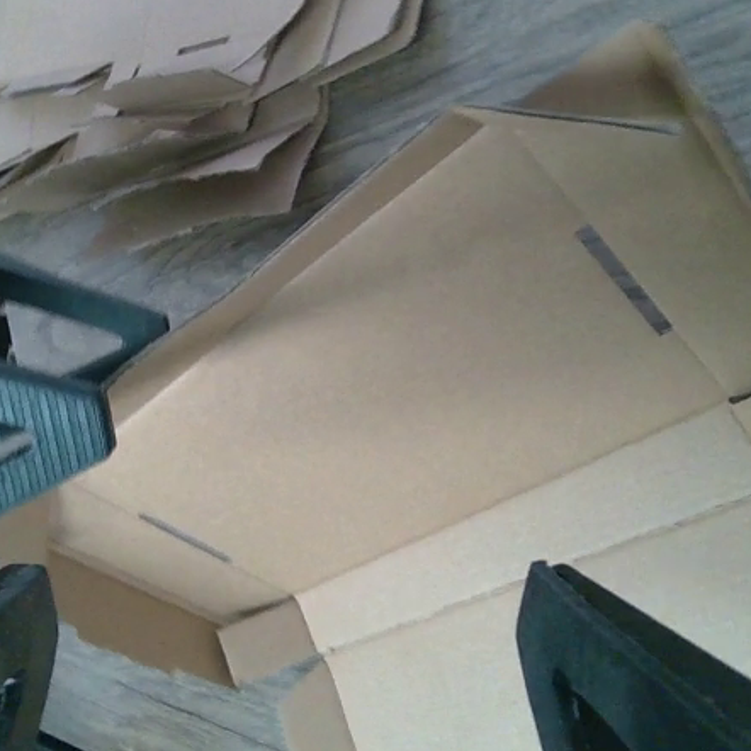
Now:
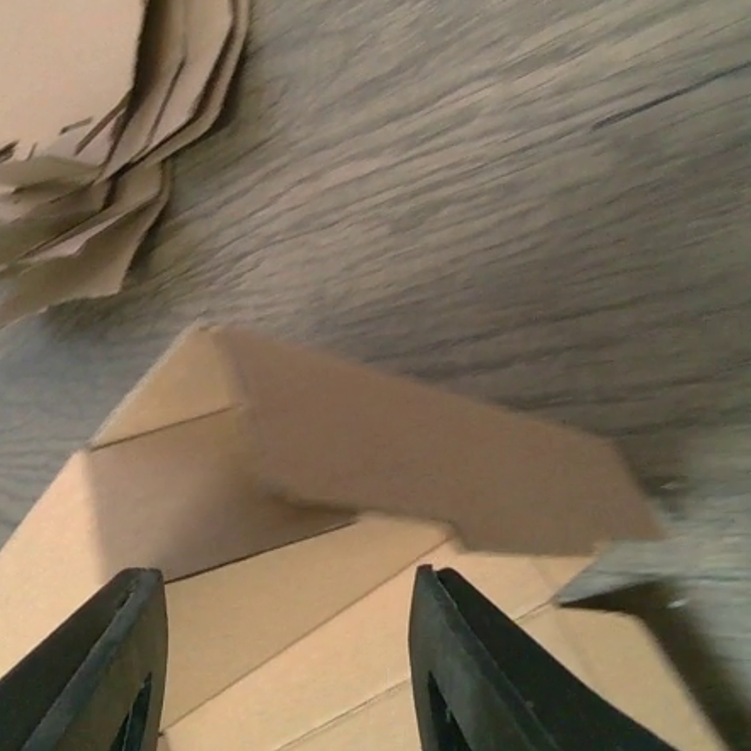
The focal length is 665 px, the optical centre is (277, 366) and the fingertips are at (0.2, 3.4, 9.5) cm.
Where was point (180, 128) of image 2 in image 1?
[374, 43]
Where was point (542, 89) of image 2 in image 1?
out of view
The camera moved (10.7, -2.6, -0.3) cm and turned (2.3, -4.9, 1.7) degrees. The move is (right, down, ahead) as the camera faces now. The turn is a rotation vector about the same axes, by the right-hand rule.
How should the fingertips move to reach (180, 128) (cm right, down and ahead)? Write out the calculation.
In image 1: (374, 43)
Lens distortion: small
Corrected for the turn = (374, 43) rotated by (-2.3, 4.9, -1.7) degrees = (421, 67)
Disparity in x = 421 - 180 = 241 px
Pixels from centre = 421 - 277 = 144 px
Depth = (focal length · move right - pixels from centre · move ahead) / disparity = (665 · 10.7 - 144 · (-0.3)) / 241 = (7115.5 - (-43.2)) / 241 = 7158.7 / 241 = 29.7 cm
Right of the camera = (x - centre x) · depth / focal length = (180 - 277) · 29.7 / 665 = -4.3 cm
Down from the camera = (y - centre y) · depth / focal length = (128 - 366) · 29.7 / 665 = -10.6 cm
From the fingertips = (right, down, depth) - fingertips = (-4.3, -10.6, 29.7) - (0.2, 3.4, 9.5) = (-4.5, -14.0, 20.2) cm
Between the fingers? no
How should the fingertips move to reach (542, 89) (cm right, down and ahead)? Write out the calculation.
In image 1: out of view, so can't triangulate
Depth ≈ 20.1 cm
Right of the camera ≈ 8.1 cm
Down from the camera ≈ -8.5 cm
From the fingertips = (right, down, depth) - fingertips = (8.1, -8.5, 20.1) - (0.2, 3.4, 9.5) = (7.9, -11.9, 10.6) cm
Between the fingers? no
